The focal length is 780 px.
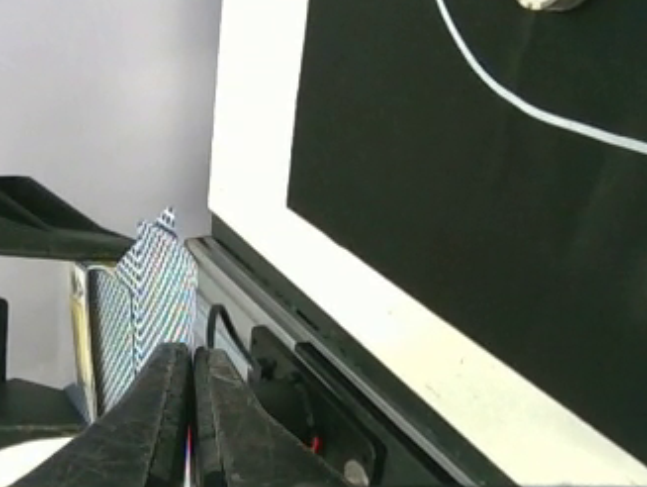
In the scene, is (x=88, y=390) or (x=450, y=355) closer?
(x=88, y=390)

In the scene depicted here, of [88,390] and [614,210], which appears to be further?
[614,210]

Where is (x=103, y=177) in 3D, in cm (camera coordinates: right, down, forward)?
(-22.1, -6.7, 76.7)

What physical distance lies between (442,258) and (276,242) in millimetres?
220

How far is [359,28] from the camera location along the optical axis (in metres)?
0.53

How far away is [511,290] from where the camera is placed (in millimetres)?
423

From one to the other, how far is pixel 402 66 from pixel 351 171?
0.09 metres

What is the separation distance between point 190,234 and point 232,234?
0.10m

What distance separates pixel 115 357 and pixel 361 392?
340 millimetres

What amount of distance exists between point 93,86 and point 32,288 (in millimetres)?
216

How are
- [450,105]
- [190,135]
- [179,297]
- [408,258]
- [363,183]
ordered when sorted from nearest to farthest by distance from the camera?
[179,297] < [450,105] < [408,258] < [363,183] < [190,135]

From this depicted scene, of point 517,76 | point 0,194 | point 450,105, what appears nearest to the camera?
point 0,194

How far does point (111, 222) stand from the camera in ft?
2.59

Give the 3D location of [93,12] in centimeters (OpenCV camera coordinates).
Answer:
(-21.4, -21.6, 70.8)

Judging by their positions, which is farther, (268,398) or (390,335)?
(268,398)

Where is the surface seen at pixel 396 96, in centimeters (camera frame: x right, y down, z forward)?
(4.4, -9.1, 49.7)

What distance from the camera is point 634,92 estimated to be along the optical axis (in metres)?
0.35

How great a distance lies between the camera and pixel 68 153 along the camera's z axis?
2.430 ft

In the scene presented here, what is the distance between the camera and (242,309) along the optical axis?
2.371 ft

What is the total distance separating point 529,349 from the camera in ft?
1.36

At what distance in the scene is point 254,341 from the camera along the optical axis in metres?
0.69

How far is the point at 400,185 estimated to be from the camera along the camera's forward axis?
502 mm

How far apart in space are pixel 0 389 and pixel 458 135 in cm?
27.7
